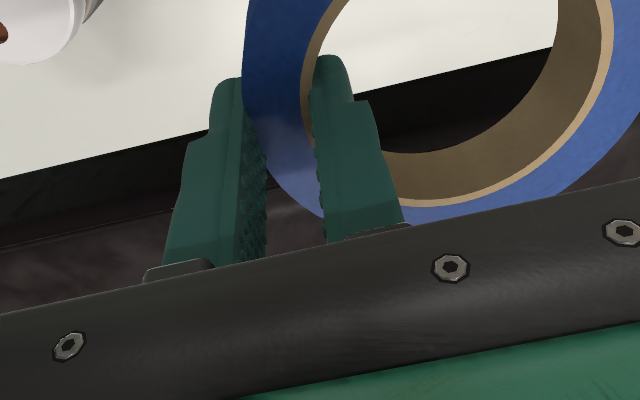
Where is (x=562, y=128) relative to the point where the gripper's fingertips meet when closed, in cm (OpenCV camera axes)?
(8.1, 1.0, -0.5)

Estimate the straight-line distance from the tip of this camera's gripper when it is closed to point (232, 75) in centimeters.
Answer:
13.9

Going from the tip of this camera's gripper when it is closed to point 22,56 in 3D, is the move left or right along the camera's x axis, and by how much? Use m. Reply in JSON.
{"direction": "left", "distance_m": 0.094}

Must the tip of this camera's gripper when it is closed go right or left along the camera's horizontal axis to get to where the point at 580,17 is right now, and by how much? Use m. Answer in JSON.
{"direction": "right", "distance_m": 0.080}

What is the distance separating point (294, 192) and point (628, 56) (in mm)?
97

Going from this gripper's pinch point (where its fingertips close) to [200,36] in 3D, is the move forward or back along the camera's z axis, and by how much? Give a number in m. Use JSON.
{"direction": "forward", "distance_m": 0.112}

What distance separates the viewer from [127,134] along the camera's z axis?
29.7 centimetres

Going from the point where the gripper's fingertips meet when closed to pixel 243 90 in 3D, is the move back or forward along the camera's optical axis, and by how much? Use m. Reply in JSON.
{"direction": "back", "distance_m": 0.022}

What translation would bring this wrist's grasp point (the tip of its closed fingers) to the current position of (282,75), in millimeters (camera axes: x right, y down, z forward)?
(1, 0, -24)

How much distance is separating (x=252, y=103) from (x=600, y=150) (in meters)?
0.104

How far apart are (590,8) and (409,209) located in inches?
2.88

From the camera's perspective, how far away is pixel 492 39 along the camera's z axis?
275mm

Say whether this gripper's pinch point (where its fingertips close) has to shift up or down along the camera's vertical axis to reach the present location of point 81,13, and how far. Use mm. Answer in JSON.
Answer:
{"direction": "up", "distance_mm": 34}

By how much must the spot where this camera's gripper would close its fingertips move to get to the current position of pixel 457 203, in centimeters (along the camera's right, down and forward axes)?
(5.5, 3.2, 1.0)

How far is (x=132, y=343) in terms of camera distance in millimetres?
63

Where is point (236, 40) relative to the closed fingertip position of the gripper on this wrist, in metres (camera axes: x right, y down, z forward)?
(-0.034, -0.054, 0.115)

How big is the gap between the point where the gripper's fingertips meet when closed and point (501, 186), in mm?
73

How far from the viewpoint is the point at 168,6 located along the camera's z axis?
25.0 cm

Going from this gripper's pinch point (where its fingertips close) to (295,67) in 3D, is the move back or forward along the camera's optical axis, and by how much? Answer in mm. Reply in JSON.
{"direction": "back", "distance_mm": 25}

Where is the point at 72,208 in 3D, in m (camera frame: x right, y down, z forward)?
(-0.237, 0.008, 0.473)
